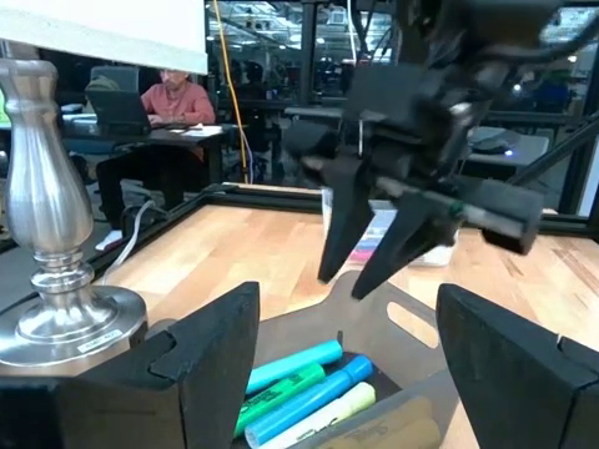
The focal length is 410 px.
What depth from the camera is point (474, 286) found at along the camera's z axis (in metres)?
0.505

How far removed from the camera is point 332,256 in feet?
0.899

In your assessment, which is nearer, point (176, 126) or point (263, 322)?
point (263, 322)

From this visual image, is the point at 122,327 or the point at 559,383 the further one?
the point at 122,327

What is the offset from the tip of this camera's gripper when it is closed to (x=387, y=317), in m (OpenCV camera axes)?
(0.062, 0.059, 0.233)

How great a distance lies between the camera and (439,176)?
26.4 cm

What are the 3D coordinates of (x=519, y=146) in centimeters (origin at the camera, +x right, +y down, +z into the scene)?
(61.8, -21.9, 111.1)

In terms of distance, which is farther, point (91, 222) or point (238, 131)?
point (238, 131)

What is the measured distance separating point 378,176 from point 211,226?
43.6 cm

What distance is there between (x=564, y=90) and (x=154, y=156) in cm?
249.7

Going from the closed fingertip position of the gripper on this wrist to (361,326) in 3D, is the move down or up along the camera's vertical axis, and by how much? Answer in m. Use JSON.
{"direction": "down", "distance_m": 0.073}

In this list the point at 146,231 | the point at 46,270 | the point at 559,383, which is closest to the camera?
the point at 559,383

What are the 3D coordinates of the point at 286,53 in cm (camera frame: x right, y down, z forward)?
(-10.9, -145.3, 342.8)

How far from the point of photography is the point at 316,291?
48.8 cm

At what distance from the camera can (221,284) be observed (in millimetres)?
488

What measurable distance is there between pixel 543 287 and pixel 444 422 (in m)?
0.320

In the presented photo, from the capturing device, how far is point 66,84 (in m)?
3.031

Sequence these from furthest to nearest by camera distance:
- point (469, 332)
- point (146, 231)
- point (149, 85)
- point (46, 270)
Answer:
point (149, 85) → point (146, 231) → point (46, 270) → point (469, 332)

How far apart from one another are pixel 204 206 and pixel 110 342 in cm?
44.4

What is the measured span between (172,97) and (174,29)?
2322 mm

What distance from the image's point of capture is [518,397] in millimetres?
70

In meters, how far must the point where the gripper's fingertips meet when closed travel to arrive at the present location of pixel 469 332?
0.033

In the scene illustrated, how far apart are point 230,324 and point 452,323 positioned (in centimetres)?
5.2

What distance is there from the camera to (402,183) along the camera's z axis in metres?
0.276

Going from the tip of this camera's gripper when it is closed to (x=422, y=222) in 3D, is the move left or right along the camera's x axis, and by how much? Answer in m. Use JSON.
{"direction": "right", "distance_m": 0.066}

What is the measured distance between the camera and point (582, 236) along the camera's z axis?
0.666m

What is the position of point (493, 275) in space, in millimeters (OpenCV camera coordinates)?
(262, 68, 535)
